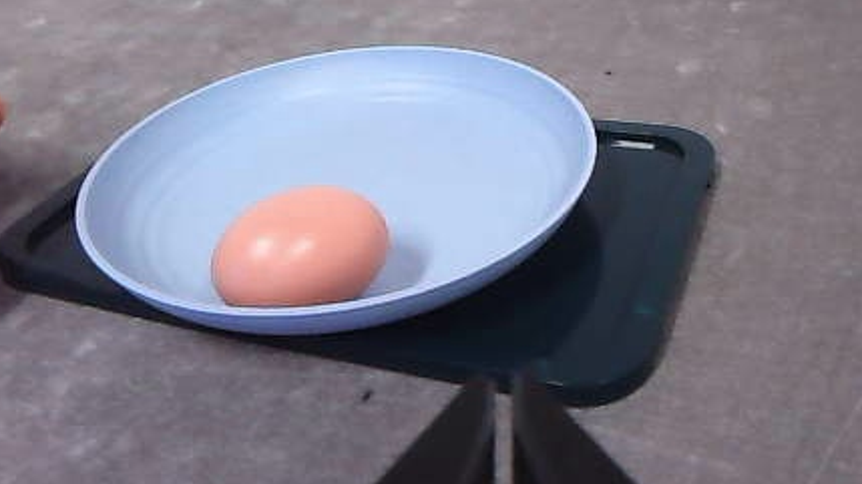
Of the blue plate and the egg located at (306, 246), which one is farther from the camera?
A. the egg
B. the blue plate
B.
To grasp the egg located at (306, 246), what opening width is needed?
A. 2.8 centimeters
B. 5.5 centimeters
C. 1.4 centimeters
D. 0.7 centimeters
B.
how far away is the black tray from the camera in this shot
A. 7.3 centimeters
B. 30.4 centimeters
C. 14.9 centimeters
B.
